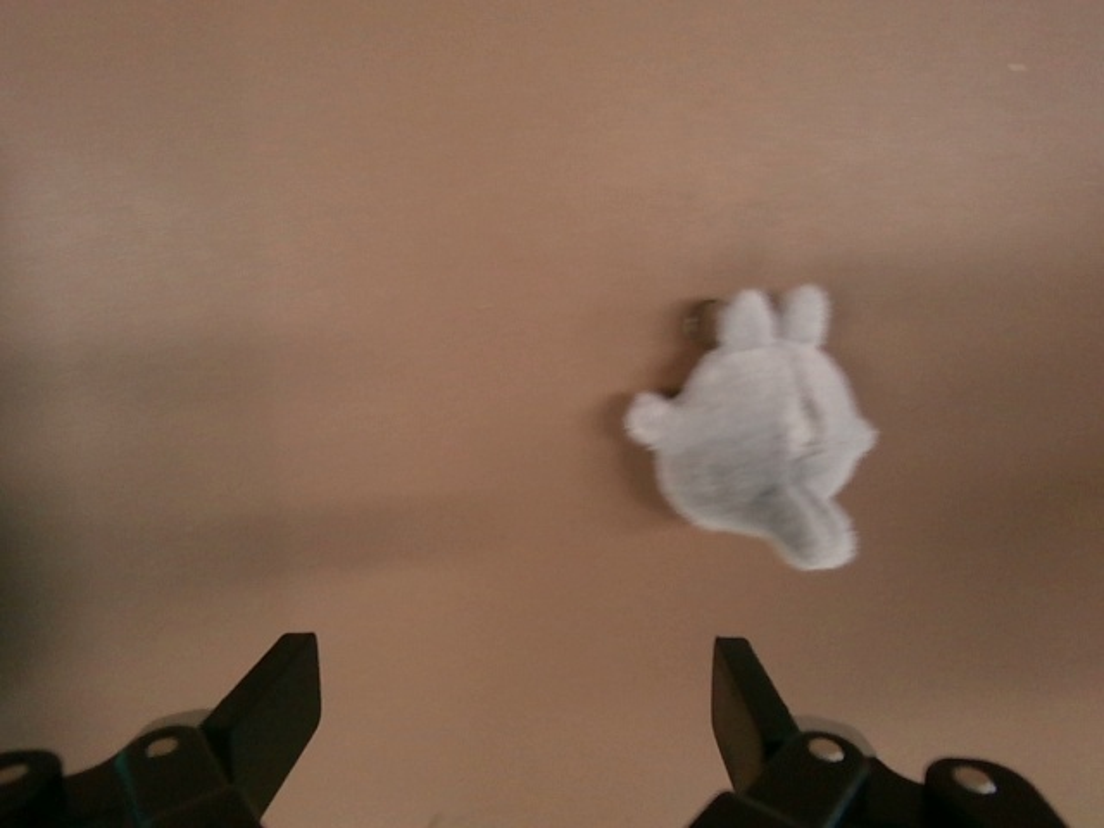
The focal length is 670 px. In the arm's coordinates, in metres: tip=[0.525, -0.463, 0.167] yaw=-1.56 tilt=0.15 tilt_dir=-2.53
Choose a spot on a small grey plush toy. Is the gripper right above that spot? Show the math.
Small grey plush toy: pixel (765, 435)
Spot straight below the gripper: (507, 477)
Offset right in the picture ≈ 0.109 m
Offset up in the picture ≈ 0.028 m
Picture right, in the arm's axes = (cos(yaw), sin(yaw)) = (cos(-1.56), sin(-1.56)) = (0.011, -1.000)
Picture up, in the arm's axes = (-sin(yaw), cos(yaw)) = (1.000, 0.011)
Move = offset right × picture right + offset up × picture up = 0.109 × (0.011, -1.000) + 0.028 × (1.000, 0.011) = (0.029, -0.109) m
Target = tip + move = (0.525, -0.463) + (0.029, -0.109) = (0.554, -0.572) m
Length of the move = √(0.029² + (-0.109)²) = 0.113 m
Lined up (within 0.02 m)? 0.113 ≥ 0.02, so no
